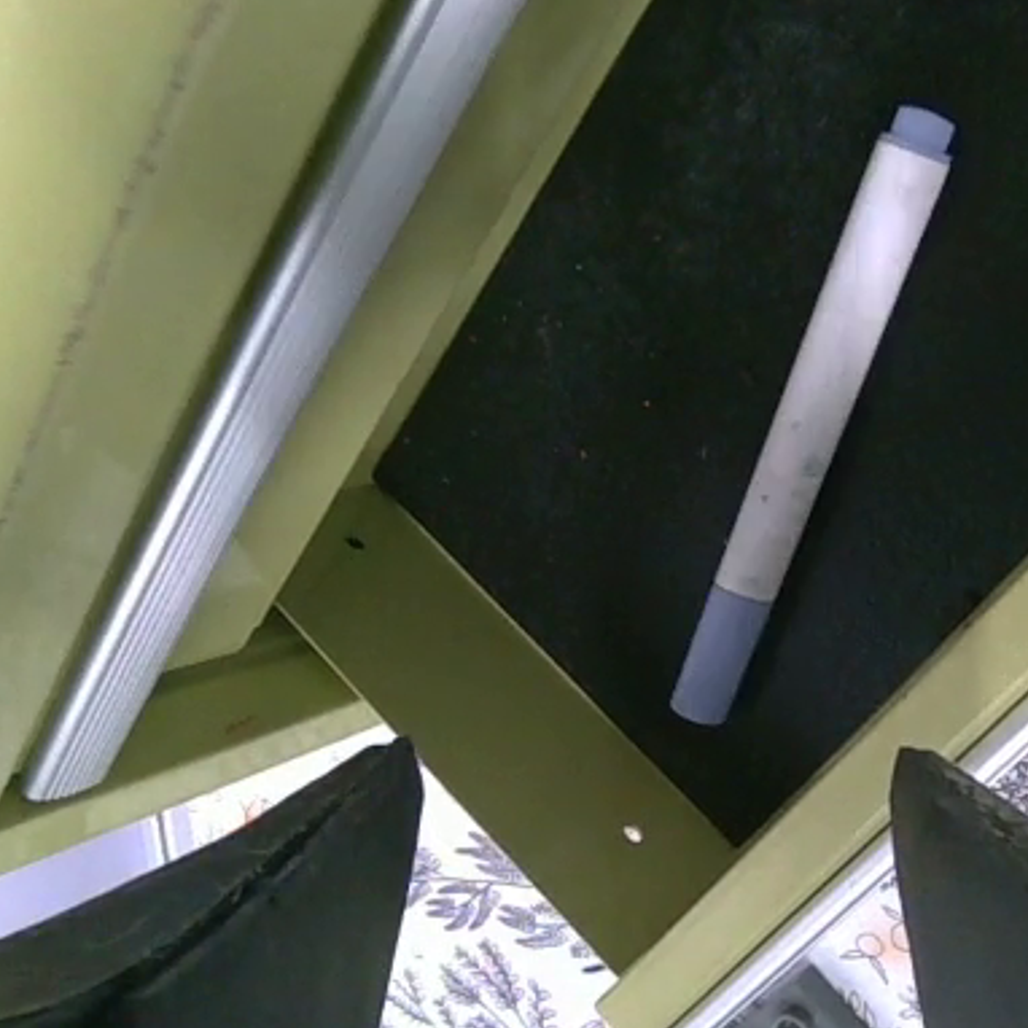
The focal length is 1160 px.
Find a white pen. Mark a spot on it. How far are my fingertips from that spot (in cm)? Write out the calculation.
Where the fingertips would meet: pixel (650, 772), depth ≈ 14.9 cm
White pen: pixel (808, 413), depth ≈ 21.6 cm
Ahead = object depth − fingertip depth = 21.6 − 14.9 = 6.7 cm
Right of the fingertips ≈ 2.9 cm
Down from the fingertips ≈ -5.8 cm
Straight-line distance = √(ahead² + right² + down²) = √(6.7² + 2.9² + (-5.8)²) = 9.3 cm
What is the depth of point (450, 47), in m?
0.117
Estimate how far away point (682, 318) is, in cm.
23.3
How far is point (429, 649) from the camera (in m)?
0.246
